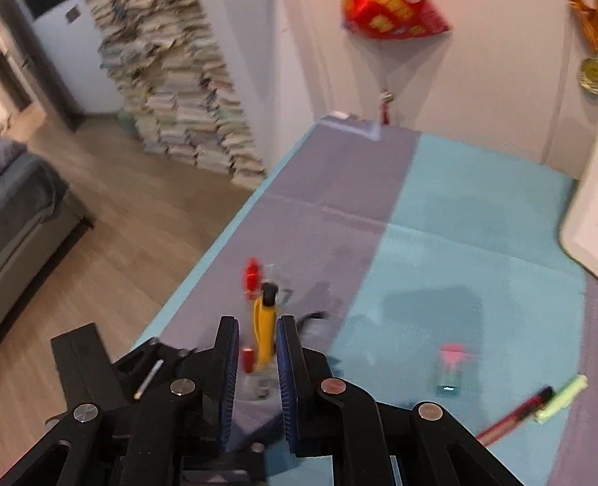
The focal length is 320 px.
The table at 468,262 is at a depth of 298 mm.
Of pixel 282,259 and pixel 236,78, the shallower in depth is pixel 282,259.
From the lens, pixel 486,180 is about 356 mm away.
